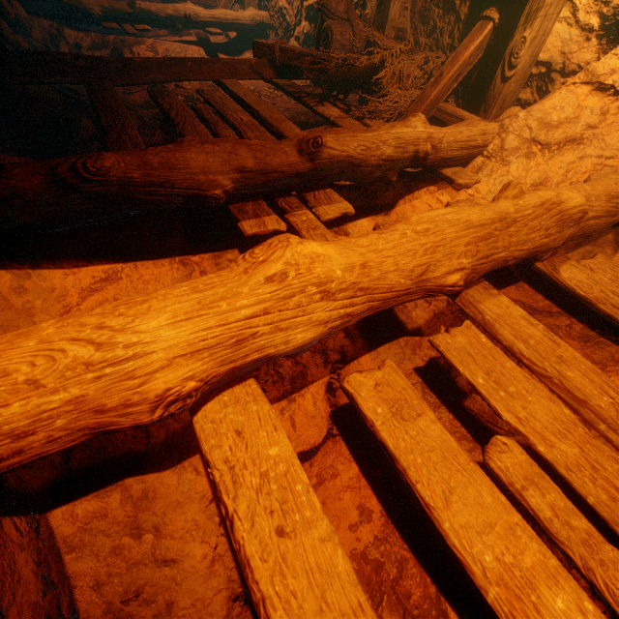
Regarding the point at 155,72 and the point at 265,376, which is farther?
the point at 155,72

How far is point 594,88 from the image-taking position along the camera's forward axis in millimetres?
2525

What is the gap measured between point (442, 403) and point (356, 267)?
3.64 feet

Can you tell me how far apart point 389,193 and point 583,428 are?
2.11 meters

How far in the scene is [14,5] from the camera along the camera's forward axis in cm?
458

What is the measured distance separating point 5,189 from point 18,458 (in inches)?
45.7

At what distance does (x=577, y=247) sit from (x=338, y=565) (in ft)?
8.82

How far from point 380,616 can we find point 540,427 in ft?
3.24

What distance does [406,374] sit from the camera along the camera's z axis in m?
1.87

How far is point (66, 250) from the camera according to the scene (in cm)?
162

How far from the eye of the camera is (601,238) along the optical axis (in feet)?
7.52

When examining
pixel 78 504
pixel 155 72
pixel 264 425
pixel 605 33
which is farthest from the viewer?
pixel 155 72

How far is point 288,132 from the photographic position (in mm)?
2707

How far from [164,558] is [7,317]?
129 centimetres

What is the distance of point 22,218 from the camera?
4.52 ft

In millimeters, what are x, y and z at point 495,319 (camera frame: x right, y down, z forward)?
(889, 49, 1479)

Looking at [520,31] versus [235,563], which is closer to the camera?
[235,563]

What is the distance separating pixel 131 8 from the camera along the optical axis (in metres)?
5.35

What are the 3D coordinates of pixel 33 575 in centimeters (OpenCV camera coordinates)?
(-93, 89, 104)

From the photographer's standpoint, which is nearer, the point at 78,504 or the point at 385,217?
the point at 78,504

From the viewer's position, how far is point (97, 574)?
47.5 inches

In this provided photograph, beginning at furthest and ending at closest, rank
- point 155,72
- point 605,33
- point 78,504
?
1. point 155,72
2. point 605,33
3. point 78,504

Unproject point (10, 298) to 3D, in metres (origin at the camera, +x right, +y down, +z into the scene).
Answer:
(-1.41, -0.05, 1.46)
